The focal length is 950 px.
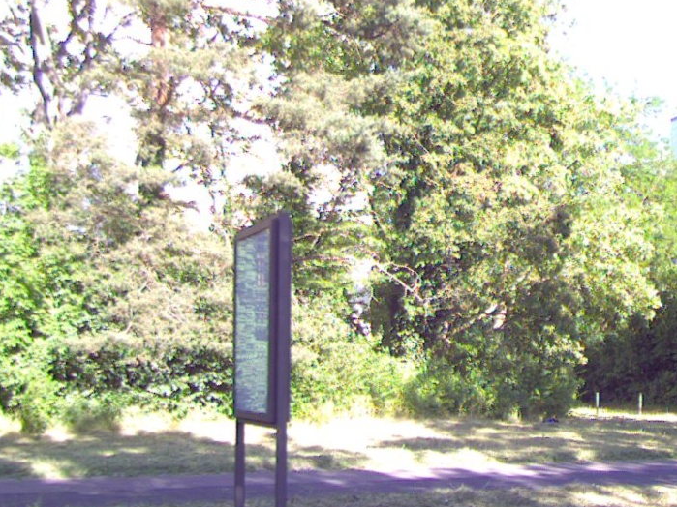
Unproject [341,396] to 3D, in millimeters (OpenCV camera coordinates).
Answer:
(84, 3256, 22495)

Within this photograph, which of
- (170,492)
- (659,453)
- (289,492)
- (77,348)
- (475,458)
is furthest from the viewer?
(77,348)

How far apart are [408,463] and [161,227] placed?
8257mm

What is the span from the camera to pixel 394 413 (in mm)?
23042

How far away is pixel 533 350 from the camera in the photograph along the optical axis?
103 feet

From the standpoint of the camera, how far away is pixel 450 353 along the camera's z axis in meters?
30.0

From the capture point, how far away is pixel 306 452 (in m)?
15.3

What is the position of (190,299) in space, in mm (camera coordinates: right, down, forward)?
(-3170, 984, 21043)

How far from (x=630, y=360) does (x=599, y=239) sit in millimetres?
17201

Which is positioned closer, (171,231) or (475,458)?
(475,458)

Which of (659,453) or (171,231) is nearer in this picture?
(659,453)

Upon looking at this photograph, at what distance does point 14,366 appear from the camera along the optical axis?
19.4 metres

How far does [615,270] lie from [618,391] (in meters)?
16.4

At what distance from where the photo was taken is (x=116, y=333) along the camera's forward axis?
18630mm

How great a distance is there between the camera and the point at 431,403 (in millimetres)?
26376

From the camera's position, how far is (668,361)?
5023 cm

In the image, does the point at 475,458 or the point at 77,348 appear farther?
the point at 77,348

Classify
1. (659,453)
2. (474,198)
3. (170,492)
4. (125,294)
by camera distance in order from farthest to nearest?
(474,198), (125,294), (659,453), (170,492)

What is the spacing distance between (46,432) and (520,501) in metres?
10.8

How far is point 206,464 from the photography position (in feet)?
46.9

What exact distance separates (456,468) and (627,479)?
2.66 metres

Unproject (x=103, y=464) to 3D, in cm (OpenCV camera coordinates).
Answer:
(-340, 296, 1400)

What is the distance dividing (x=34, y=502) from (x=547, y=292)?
2137 cm
